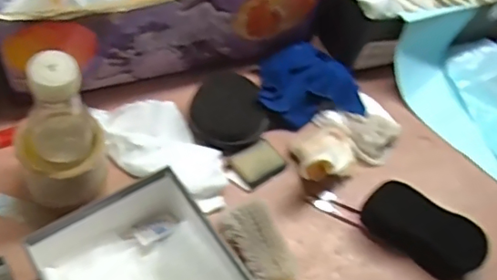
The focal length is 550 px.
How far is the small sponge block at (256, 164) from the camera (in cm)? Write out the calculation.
Opposite edges: (229, 180), (276, 150)
Physical size ≈ 6.5 cm
Size in the image = √((276 - 229)² + (180 - 150)²) = 56 px
Depth = focal length · physical size / size in the image = 550 · 6.5 / 56 = 63.8 cm
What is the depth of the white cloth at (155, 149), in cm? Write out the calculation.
Opposite edges: (118, 106), (215, 212)
Physical size ≈ 16.5 cm
Size in the image = √((215 - 118)² + (212 - 106)²) = 144 px
Depth = focal length · physical size / size in the image = 550 · 16.5 / 144 = 63.0 cm
